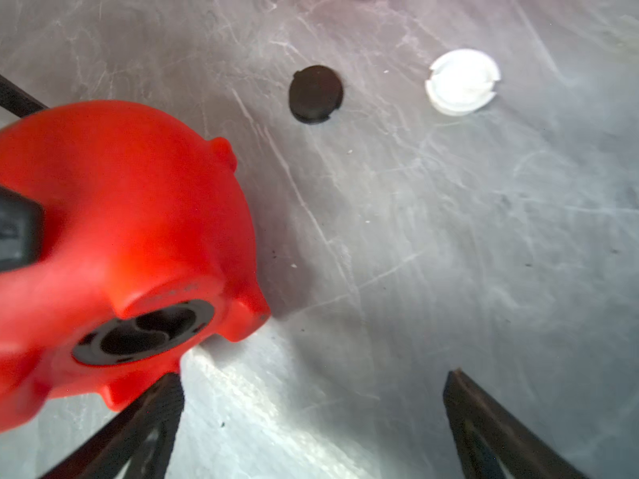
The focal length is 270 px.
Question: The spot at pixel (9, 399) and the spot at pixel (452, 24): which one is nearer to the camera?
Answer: Going with the spot at pixel (9, 399).

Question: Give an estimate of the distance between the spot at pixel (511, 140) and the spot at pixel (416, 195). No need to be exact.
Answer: The distance is about 0.05 m.

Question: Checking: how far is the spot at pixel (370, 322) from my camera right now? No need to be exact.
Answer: I'd estimate 0.14 m.

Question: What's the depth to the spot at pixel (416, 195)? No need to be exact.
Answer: Looks like 0.15 m.

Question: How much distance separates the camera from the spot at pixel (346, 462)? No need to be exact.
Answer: 0.13 m or so.

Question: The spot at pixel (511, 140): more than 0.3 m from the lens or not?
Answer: no

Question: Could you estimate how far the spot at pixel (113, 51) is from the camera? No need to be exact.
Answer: I'd estimate 0.22 m.

